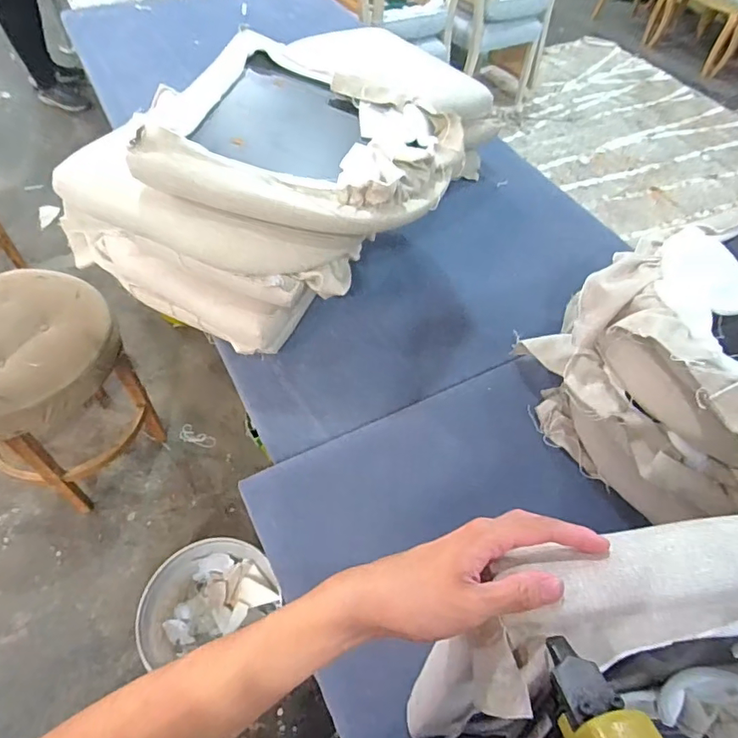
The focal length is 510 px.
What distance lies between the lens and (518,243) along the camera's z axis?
4.254 ft

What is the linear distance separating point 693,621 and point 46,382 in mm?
1248

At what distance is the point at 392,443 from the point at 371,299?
32.1 centimetres

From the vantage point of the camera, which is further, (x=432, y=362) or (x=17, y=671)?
(x=17, y=671)

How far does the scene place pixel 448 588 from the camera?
0.303 m

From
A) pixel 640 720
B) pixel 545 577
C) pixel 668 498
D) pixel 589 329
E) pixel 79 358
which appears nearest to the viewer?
pixel 640 720

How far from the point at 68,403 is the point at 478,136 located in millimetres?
1234

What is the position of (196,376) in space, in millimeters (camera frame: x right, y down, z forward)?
(-631, 26, 1884)

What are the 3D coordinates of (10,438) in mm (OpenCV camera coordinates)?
(-843, 165, 1215)

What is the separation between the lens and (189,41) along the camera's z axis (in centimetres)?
176.4

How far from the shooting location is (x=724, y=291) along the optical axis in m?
0.714

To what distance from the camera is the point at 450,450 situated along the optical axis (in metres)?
0.935

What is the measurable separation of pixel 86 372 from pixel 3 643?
76.3 centimetres

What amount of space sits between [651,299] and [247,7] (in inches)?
79.31

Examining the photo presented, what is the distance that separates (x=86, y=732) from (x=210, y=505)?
1.383 metres

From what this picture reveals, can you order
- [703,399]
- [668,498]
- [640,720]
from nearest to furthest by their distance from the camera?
[640,720] < [703,399] < [668,498]

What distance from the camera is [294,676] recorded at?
308 mm

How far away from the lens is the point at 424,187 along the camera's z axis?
0.820 meters

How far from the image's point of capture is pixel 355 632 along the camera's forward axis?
30.7cm

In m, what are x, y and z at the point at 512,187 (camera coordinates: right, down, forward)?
(0.385, -0.485, 1.368)

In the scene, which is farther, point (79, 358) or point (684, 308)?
point (79, 358)

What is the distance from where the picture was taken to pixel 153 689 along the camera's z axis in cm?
30.3

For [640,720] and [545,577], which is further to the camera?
[545,577]
